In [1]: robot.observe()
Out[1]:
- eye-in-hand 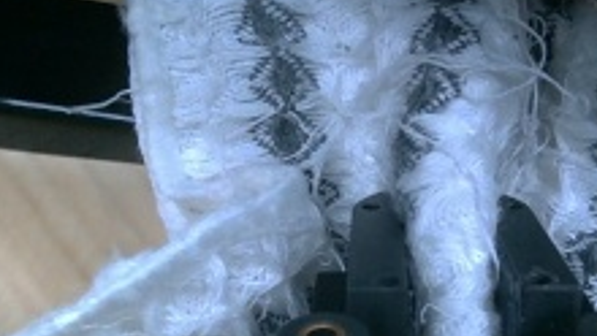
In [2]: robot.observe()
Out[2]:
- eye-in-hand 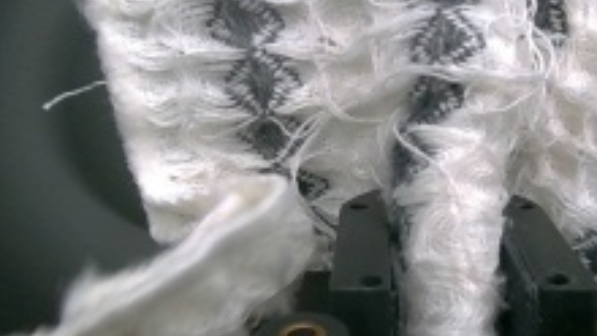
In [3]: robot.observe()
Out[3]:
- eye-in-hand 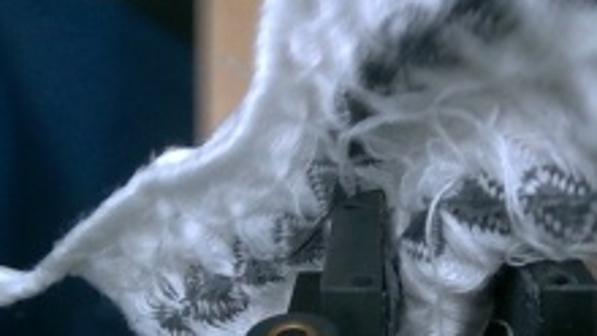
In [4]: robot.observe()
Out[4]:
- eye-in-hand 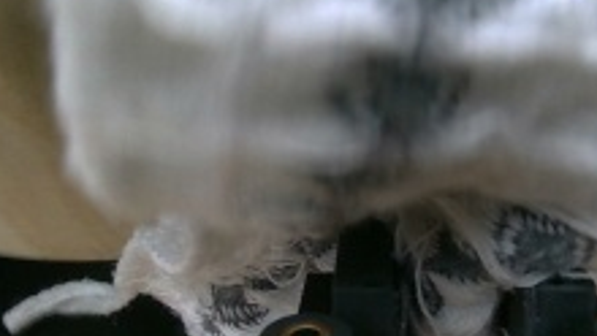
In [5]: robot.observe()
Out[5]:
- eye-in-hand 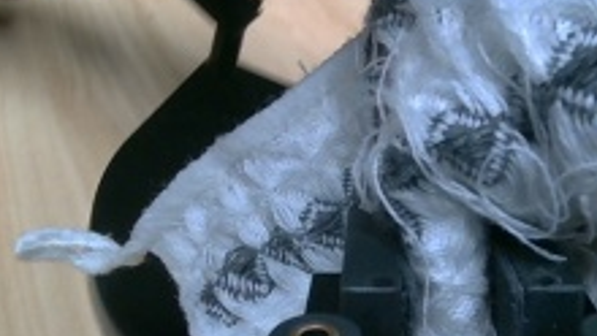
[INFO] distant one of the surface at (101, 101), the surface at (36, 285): The surface at (101, 101).
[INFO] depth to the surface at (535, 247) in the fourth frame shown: 7 cm.
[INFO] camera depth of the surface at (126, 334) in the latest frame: 21 cm.
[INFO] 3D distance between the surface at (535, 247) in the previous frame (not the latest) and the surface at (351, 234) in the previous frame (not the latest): 3 cm.
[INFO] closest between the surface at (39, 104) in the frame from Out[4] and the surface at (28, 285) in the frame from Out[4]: The surface at (28, 285) in the frame from Out[4].
